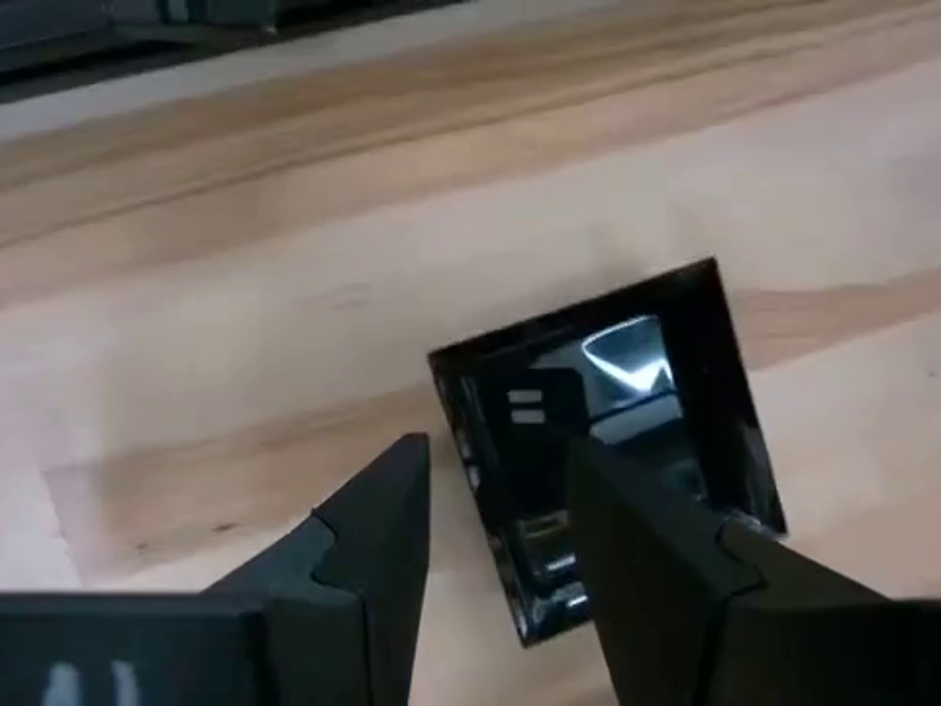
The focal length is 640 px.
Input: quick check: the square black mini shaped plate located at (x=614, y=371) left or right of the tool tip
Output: right
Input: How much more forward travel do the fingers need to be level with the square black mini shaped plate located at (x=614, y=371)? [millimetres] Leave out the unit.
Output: 20
